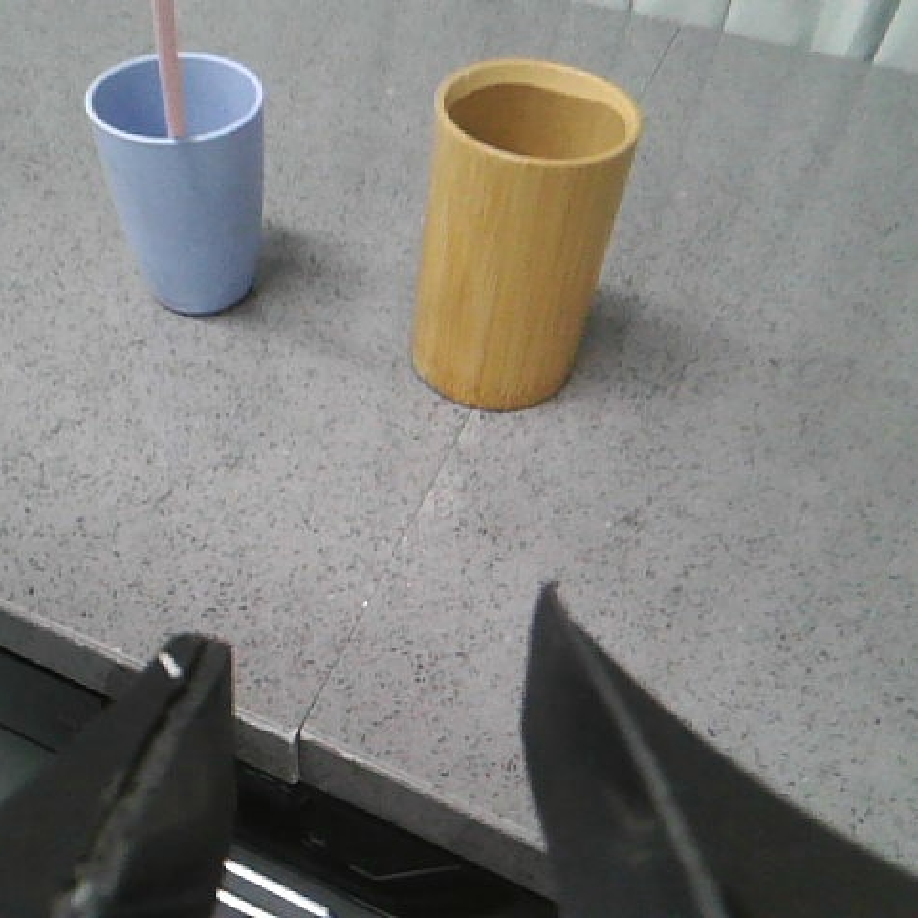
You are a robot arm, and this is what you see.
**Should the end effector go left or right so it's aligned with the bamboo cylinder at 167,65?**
left

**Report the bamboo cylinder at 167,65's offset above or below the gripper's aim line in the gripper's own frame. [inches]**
up 3.0in

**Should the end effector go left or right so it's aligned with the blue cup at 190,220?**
left

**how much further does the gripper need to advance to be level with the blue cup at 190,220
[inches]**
13.3in

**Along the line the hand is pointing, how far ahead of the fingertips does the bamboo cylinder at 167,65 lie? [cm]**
31.1cm

